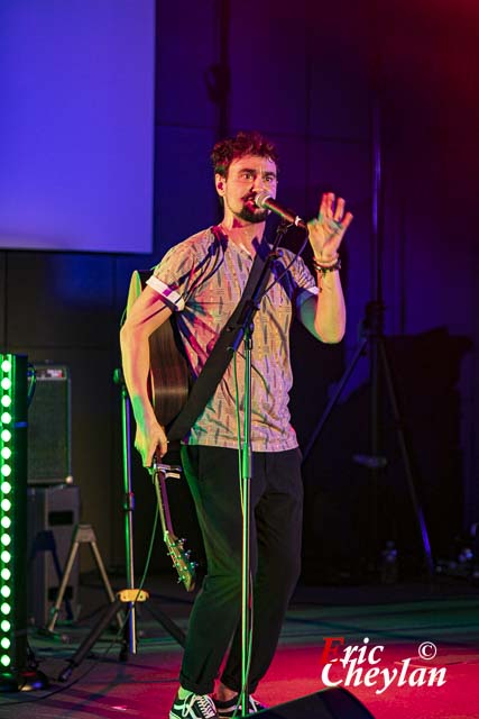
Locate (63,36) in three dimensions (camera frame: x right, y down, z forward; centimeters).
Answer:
(-89, -163, 991)

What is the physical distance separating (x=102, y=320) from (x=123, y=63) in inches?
63.0

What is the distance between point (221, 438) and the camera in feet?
17.5

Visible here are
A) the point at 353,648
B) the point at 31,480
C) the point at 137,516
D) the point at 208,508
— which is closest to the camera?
the point at 208,508

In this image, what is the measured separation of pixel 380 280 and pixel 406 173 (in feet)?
4.55

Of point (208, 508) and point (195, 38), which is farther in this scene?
point (195, 38)

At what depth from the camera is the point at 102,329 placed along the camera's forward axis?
1099cm

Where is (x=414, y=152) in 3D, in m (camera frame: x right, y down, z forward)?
(1.07, -1.27, 12.01)

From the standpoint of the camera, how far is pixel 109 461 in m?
11.0

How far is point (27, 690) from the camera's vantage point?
266 inches

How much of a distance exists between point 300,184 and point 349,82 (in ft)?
2.53

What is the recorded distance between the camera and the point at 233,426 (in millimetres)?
5355

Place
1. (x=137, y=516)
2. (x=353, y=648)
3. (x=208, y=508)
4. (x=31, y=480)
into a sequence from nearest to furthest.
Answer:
(x=208, y=508) < (x=353, y=648) < (x=31, y=480) < (x=137, y=516)

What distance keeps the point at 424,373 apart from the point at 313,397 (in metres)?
0.80

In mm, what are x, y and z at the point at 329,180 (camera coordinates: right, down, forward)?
(538, -1072, 11725)

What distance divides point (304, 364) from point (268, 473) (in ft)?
20.7

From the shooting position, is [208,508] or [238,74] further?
[238,74]

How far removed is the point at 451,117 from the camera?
476 inches

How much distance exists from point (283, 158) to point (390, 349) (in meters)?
1.37

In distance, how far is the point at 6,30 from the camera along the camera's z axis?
976 cm

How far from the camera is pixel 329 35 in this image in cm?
1172

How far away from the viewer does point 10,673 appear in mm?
6723

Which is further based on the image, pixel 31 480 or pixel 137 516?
pixel 137 516
